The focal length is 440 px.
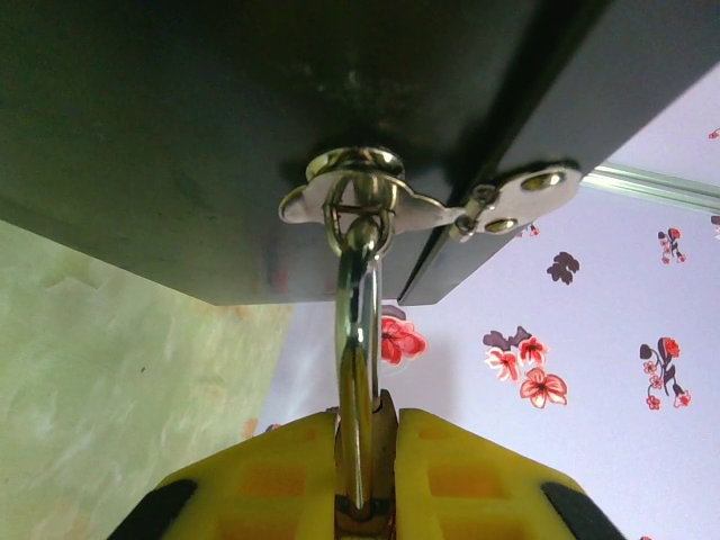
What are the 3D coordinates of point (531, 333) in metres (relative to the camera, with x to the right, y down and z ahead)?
(0.262, 0.098, 0.674)

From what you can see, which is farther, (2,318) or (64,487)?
(64,487)

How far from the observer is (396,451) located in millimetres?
75

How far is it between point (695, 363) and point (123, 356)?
0.781 m

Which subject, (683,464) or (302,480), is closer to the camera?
(302,480)

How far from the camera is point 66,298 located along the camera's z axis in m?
0.157

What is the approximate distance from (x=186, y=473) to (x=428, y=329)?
620 millimetres

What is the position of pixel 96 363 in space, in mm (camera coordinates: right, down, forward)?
(-110, 39, 183)

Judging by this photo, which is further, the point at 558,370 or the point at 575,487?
the point at 558,370

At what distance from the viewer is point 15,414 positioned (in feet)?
0.478

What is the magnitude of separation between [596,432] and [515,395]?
123 millimetres

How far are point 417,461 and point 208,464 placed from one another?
0.033 m

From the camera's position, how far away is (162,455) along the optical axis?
10.82 inches

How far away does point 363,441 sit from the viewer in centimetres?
6.4

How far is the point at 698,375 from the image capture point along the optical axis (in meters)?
0.659

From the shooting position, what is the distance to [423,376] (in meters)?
0.644

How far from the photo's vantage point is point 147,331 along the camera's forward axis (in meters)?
0.220
